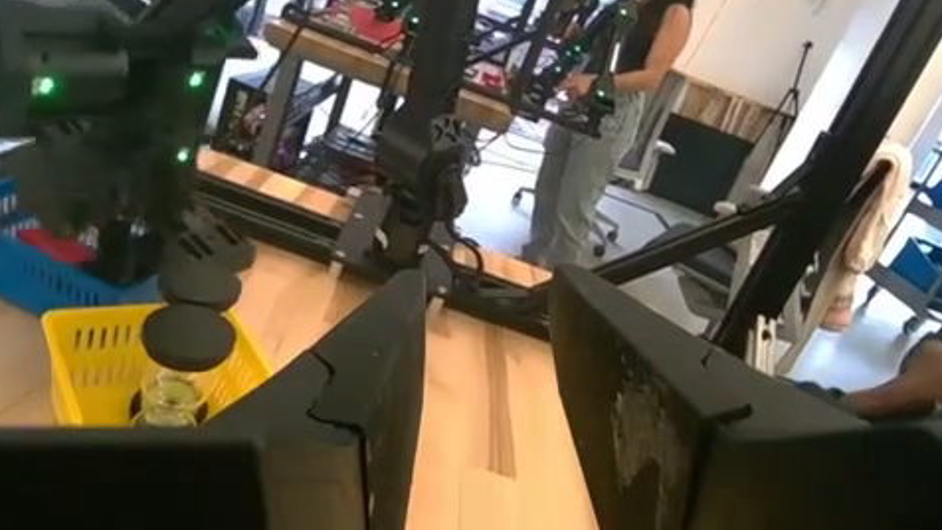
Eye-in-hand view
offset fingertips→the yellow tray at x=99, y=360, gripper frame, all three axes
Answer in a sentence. Along the gripper's own axes, the yellow tray is offset from the fingertips by 0.213 m left, 0.178 m down and 0.226 m forward.
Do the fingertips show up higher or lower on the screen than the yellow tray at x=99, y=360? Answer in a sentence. In the photo, the fingertips appear higher than the yellow tray at x=99, y=360.
